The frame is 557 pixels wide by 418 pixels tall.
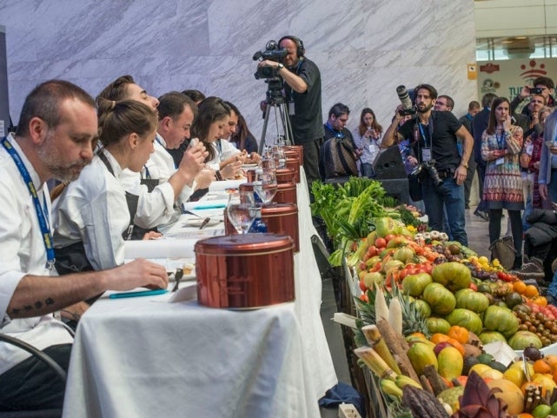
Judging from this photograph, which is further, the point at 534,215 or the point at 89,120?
the point at 534,215

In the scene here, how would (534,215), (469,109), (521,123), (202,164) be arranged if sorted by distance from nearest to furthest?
(202,164), (534,215), (521,123), (469,109)

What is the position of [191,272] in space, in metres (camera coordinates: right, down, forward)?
(-0.23, 0.17, 2.44)

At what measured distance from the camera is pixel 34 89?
258cm

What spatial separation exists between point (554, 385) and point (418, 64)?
33.1 feet

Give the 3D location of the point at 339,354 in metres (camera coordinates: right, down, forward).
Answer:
(0.30, 0.73, 4.66)

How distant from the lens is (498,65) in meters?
15.2

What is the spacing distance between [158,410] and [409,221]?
4.24 meters

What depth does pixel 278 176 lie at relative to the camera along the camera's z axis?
149 inches

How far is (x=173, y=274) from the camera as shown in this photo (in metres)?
2.44

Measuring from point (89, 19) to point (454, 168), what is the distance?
6023 millimetres

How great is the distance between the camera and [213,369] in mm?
2014

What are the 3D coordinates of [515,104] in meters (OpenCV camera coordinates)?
(2.77, -1.22, 10.85)

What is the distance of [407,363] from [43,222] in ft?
3.65

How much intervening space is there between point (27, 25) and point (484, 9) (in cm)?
714

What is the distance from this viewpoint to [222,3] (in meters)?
12.2

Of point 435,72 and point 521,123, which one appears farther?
point 435,72

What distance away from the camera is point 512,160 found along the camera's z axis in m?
8.34

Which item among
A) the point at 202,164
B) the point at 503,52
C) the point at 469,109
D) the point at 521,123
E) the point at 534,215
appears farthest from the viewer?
the point at 503,52

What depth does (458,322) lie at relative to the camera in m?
3.56

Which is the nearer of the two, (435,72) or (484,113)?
(484,113)

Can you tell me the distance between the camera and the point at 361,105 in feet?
40.6

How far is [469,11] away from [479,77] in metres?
2.65
